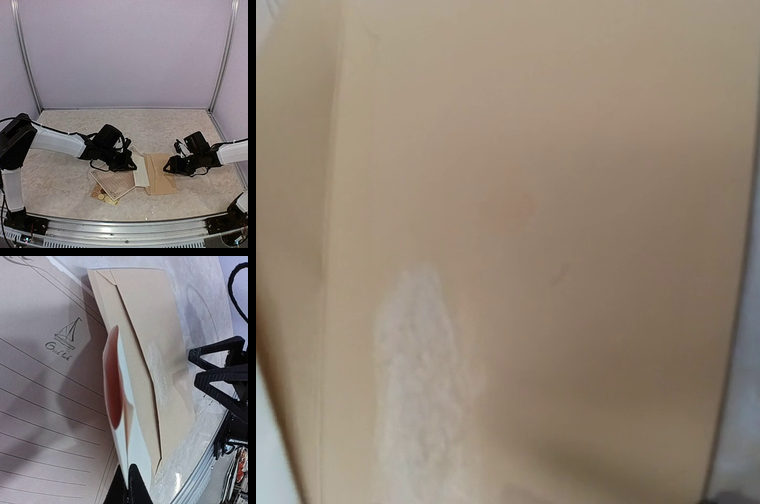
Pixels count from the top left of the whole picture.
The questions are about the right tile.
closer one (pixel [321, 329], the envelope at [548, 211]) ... the envelope at [548, 211]
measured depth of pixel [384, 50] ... 13.6 centimeters
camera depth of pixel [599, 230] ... 10.5 centimeters
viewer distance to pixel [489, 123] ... 11.9 centimeters
